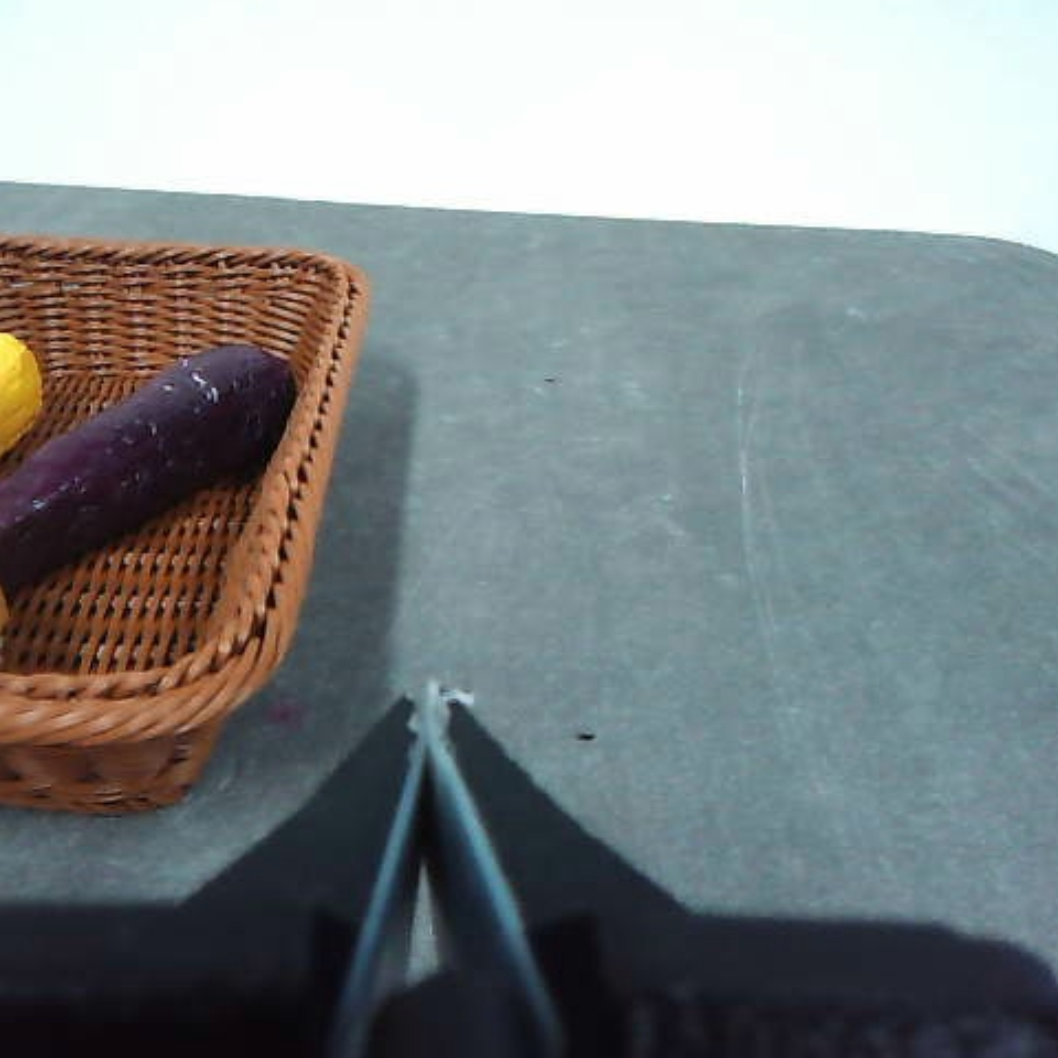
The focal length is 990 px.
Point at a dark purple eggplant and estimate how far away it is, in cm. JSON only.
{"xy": [203, 424], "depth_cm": 34.9}
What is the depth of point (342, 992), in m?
0.07
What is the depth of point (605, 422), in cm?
46.1
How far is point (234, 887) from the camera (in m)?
0.08
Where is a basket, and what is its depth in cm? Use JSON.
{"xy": [128, 655], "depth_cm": 29.8}
